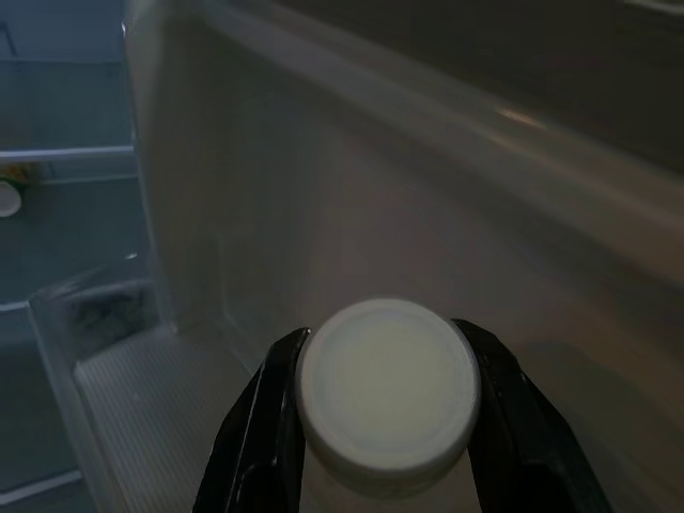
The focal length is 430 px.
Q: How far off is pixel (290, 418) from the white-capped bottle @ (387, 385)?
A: 1.8 cm.
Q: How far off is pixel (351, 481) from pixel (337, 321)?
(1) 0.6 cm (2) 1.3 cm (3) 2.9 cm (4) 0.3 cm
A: 3
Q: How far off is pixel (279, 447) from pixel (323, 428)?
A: 0.9 cm.
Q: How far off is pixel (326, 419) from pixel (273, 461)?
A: 1.2 cm.
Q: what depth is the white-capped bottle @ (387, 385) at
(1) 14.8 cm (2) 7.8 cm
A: 2
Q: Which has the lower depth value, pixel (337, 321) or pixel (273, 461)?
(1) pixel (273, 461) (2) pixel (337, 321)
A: 1
